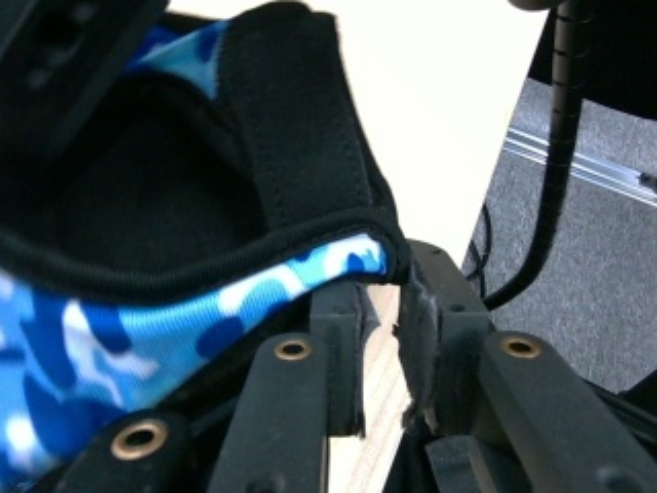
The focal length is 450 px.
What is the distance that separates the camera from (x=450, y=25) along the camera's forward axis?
0.248m

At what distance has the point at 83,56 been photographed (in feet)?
0.223

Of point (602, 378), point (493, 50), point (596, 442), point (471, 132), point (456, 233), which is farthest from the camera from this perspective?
point (602, 378)

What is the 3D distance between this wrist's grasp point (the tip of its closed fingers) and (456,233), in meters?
0.072

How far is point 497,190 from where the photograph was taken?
46.16 inches

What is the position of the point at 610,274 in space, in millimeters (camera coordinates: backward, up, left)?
(-1069, -69, -695)

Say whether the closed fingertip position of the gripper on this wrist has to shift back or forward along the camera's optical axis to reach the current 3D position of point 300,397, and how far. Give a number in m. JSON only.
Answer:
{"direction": "back", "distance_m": 0.055}

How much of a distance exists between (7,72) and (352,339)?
6.4cm

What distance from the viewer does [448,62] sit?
0.230 m

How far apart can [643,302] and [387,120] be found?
3.674ft

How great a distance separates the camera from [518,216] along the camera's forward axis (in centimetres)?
113.3

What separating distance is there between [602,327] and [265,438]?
1.138m

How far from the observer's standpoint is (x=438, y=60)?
0.230 meters

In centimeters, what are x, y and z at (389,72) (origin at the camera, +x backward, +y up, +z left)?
(-22.1, 8.6, -3.0)

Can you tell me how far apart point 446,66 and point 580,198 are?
1.153 metres

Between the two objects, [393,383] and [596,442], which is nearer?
[596,442]

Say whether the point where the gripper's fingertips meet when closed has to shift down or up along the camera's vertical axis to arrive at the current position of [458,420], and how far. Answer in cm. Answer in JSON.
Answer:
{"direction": "down", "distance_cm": 2.3}

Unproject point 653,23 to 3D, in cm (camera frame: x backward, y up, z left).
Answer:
(-113.2, 58.4, -85.3)

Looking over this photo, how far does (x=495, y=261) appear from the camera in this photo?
104.9cm

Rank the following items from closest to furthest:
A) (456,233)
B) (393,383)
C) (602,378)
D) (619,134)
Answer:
(393,383), (456,233), (602,378), (619,134)

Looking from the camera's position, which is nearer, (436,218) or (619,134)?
(436,218)

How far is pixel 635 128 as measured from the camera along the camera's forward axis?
138.0 cm

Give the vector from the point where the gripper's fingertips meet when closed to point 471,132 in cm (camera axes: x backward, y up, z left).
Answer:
(-9.1, 6.0, -5.3)

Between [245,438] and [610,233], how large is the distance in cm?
132.1

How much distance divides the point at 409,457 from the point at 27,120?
205 millimetres

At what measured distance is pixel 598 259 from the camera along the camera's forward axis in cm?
108.8

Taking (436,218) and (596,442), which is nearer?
(596,442)
